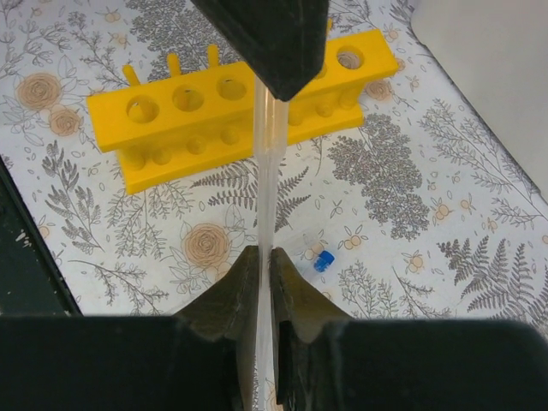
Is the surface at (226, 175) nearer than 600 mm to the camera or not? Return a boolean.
True
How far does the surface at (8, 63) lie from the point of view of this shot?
Roughly 343 mm
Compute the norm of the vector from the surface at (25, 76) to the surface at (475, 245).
Roughly 456 mm
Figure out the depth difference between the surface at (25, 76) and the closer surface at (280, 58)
Roughly 258 mm
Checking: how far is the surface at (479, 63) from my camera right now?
Roughly 356 mm
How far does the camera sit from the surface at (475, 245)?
Roughly 354 mm
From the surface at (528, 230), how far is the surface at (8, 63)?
Roughly 527 mm
